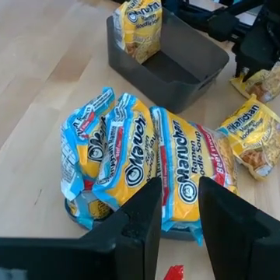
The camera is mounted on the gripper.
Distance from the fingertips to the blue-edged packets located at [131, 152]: 5 inches.
